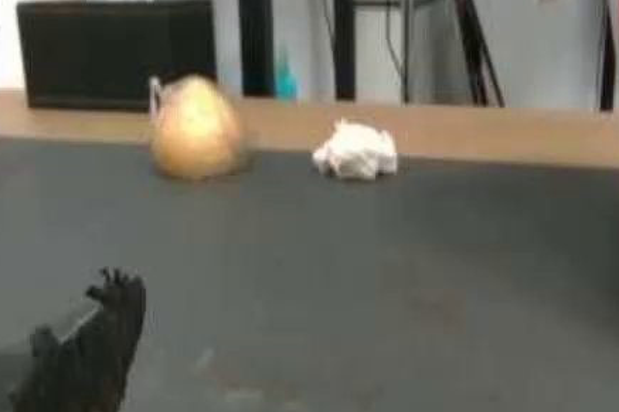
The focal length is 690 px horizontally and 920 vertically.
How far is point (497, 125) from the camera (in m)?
0.766
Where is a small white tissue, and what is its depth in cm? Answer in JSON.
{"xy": [359, 153], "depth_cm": 56.3}
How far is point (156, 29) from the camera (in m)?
0.804
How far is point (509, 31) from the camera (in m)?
3.053
